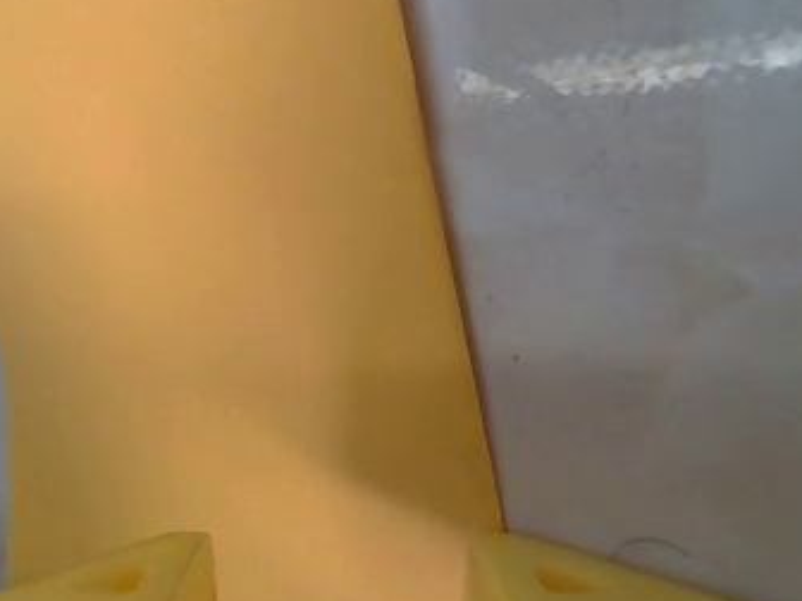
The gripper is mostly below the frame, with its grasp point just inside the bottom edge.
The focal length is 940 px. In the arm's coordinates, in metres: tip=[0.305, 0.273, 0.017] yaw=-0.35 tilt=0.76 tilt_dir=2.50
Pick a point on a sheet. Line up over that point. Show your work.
Sheet: pixel (175, 118)
Going straight down, the gripper lands at: (396, 542)
Error right in the picture ≈ -0.032 m
Error up in the picture ≈ 0.043 m
Picture right, in the arm's axes = (cos(yaw), sin(yaw)) = (cos(-0.35), sin(-0.35)) = (0.939, -0.343)
Picture up, in the arm's axes = (-sin(yaw), cos(yaw)) = (0.343, 0.939)
Move = error right × picture right + error up × picture up = -0.032 × (0.939, -0.343) + 0.043 × (0.343, 0.939) = (-0.015, 0.051) m
Target = tip + move = (0.305, 0.273) + (-0.015, 0.051) = (0.290, 0.324) m
Distance to move = √((-0.015)² + 0.051²) = 0.053 m
Already lined up (within 0.02 m)? 0.053 ≥ 0.02, so no
